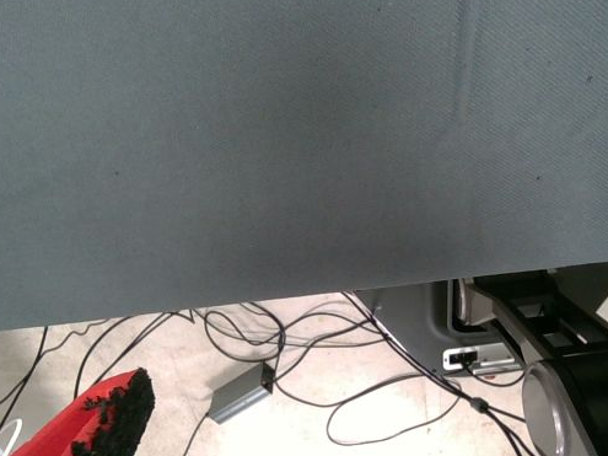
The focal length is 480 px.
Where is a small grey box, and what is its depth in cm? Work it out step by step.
Pixel: (252, 385)
Opposite edges: (209, 414), (273, 372)
Span in pixels = √((273 - 209)² + (414 - 372)²) = 77 px
Real span ≈ 22.0 cm
Depth = focal length · real span / span in pixels = 480 · 22.0 / 77 = 137.1 cm
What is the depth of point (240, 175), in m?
0.177
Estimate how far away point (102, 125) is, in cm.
16.3
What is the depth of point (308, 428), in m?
1.555
